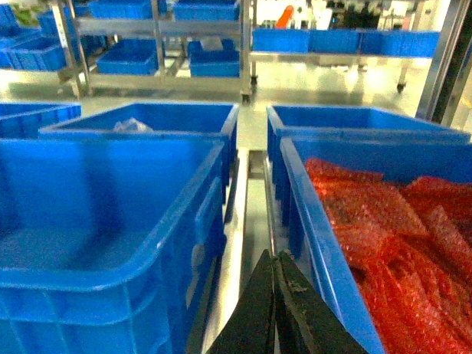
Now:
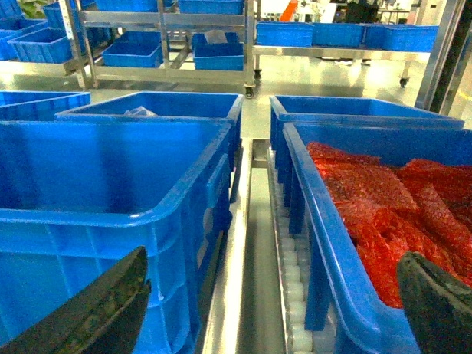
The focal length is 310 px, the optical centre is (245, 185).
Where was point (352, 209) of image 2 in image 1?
[356, 236]
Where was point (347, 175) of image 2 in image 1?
[349, 195]
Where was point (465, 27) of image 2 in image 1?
[468, 34]
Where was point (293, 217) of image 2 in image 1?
[292, 240]
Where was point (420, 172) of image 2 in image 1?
[427, 192]
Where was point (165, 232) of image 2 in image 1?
[142, 286]
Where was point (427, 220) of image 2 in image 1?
[438, 246]
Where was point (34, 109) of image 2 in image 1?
[20, 123]
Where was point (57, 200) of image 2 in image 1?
[39, 222]
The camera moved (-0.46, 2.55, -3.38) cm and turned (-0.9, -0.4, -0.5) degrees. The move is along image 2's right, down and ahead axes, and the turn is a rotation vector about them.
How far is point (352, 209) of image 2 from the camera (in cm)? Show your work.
Match in image 1: (356, 236)
Lens distortion: small
Without the rotation = (356, 236) rotated by (0.9, 0.4, 0.5) degrees = (358, 232)
Shift in y = 232 - 209 = 23 px
Pixels from centre = 232 - 185 = 47 px
Depth = (focal length × move down - pixels from centre × move ahead) / shift = (310 × 2.55 - 47 × (-3.38)) / 23 = (790.5 - (-158.86)) / 23 = 949.36 / 23 = 41.3 cm
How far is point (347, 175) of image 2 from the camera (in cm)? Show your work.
Match in image 1: (349, 195)
Lens distortion: small
Without the rotation = (349, 195) rotated by (0.9, 0.4, 0.5) degrees = (351, 191)
Shift in y = 191 - 175 = 16 px
Pixels from centre = 191 - 185 = 6 px
Depth = (focal length × move down - pixels from centre × move ahead) / shift = (310 × 2.55 - 6 × (-3.38)) / 16 = (790.5 - (-20.28)) / 16 = 810.78 / 16 = 50.7 cm
